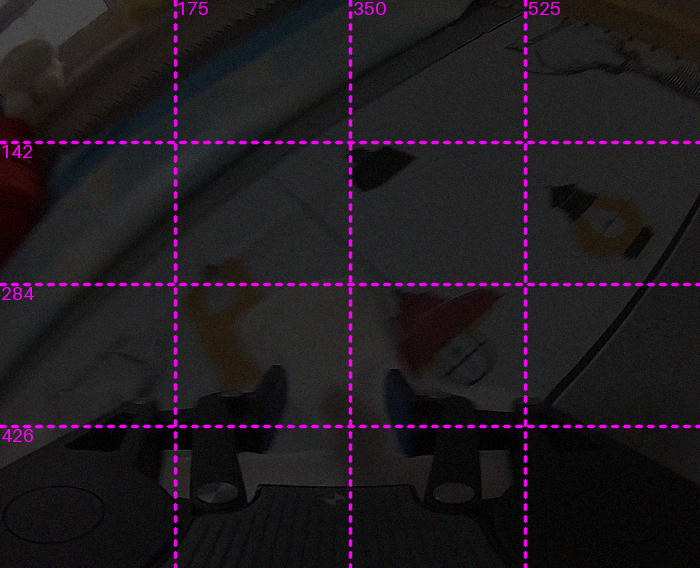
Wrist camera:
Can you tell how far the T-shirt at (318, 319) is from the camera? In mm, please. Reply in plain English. The distance from the camera to the T-shirt at (318, 319) is 223 millimetres.
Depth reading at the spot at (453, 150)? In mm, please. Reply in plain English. The range from the camera to the spot at (453, 150) is 301 millimetres.
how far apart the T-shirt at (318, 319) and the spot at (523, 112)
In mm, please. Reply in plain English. A straight line from the T-shirt at (318, 319) to the spot at (523, 112) would be 250 millimetres long.
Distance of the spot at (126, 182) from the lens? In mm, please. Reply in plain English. Measured from the camera, the spot at (126, 182) is 476 millimetres away.
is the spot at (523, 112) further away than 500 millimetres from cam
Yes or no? No
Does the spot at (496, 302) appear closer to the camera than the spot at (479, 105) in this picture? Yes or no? Yes
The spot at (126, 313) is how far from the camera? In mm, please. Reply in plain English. Relative to the camera, the spot at (126, 313) sits at a depth of 324 millimetres.
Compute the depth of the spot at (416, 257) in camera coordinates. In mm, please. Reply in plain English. Along the camera's viewing axis, the spot at (416, 257) is 252 millimetres out.
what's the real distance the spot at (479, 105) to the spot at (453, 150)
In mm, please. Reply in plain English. Taking depth into account, the spot at (479, 105) and the spot at (453, 150) are 69 millimetres apart.
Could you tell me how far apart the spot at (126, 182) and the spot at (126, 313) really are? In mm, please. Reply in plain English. The distance from the spot at (126, 182) to the spot at (126, 313) is 247 millimetres.
